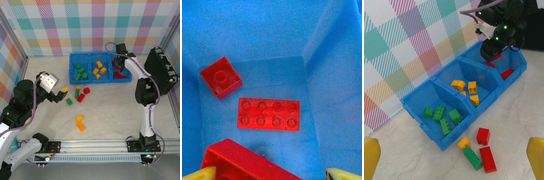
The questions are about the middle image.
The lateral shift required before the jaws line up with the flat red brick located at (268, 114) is 0.003m to the left.
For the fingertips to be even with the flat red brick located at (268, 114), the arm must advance 0.100m.
